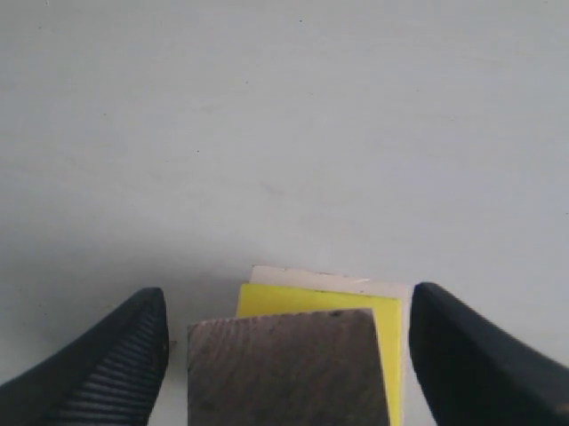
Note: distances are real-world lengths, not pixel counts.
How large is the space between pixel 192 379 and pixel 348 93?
273 millimetres

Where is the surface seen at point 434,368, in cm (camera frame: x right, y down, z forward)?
(3.6, 4.1, 10.4)

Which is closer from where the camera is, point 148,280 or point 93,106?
point 148,280

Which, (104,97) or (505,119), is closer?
(505,119)

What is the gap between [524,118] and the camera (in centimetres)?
31.4

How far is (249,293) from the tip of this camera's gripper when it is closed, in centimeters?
4.8

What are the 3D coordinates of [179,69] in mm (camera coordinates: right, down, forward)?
(-87, -106, 371)

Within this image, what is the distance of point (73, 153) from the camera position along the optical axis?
36.2cm

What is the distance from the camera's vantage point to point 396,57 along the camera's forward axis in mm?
344

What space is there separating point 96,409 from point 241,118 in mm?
287

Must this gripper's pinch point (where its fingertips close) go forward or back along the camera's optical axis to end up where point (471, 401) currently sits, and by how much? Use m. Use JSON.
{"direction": "back", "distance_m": 0.034}

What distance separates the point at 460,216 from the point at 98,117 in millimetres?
294

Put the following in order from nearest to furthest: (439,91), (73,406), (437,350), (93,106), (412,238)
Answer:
(73,406), (437,350), (412,238), (439,91), (93,106)

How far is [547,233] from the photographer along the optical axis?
28.8cm

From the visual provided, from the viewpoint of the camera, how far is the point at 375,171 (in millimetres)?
318

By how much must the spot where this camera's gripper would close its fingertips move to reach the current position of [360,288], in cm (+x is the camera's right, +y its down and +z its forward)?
(3.8, 1.3, 10.1)

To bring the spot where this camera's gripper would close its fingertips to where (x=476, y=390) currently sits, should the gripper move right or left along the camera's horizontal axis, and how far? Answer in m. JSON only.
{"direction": "right", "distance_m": 0.035}

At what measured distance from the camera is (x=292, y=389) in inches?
4.19

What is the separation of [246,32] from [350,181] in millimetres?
160

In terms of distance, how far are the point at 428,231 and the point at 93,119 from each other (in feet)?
0.919

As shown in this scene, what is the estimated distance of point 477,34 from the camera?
0.340m

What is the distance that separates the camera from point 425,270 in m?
0.293

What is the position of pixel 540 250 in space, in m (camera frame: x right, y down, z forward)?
(0.166, 0.036, 0.286)

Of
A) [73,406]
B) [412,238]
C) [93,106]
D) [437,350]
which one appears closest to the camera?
[73,406]

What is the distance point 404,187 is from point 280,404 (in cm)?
23.0

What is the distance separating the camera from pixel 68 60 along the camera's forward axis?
0.391 m

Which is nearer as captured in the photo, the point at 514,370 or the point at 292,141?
the point at 514,370
